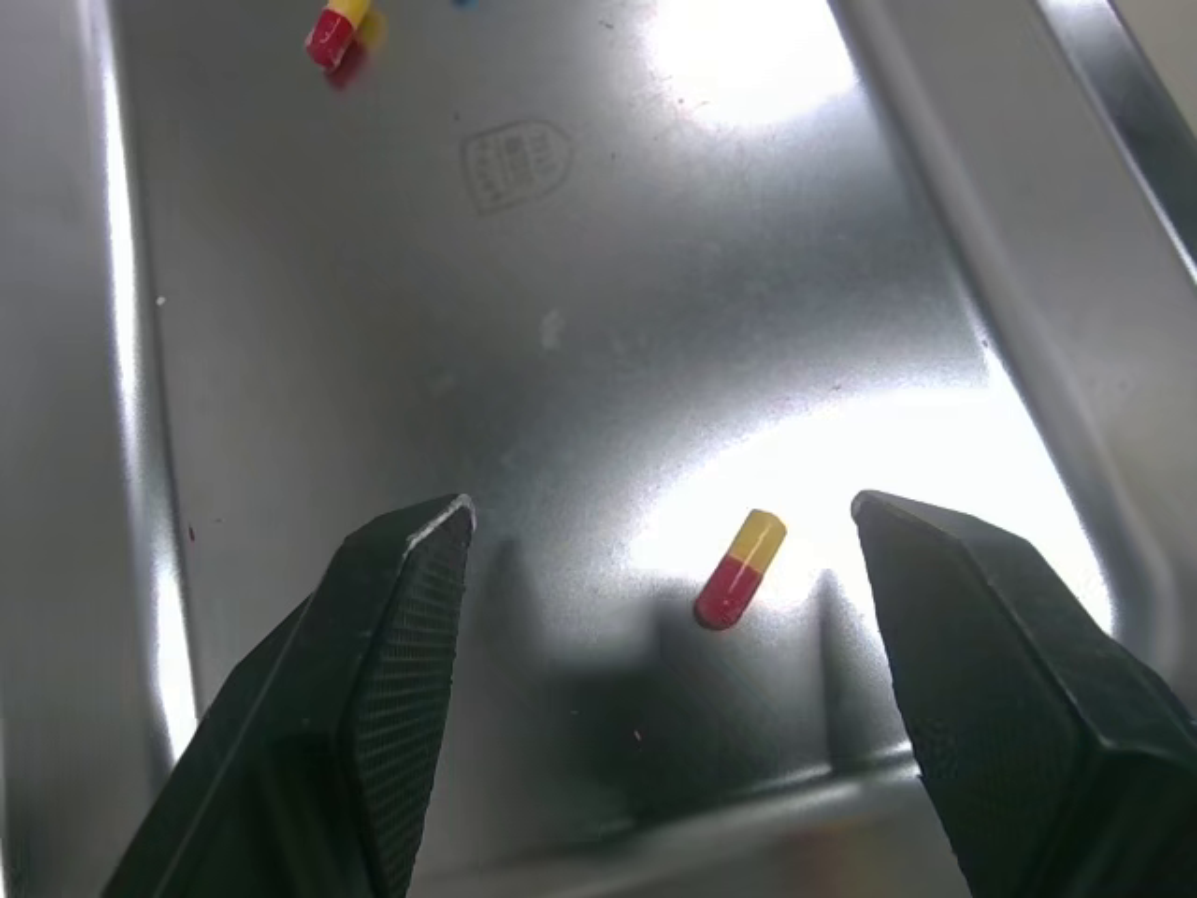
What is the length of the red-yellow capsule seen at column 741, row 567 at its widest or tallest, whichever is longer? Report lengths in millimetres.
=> About 21 mm
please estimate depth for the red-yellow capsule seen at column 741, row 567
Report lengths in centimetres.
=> About 11.8 cm
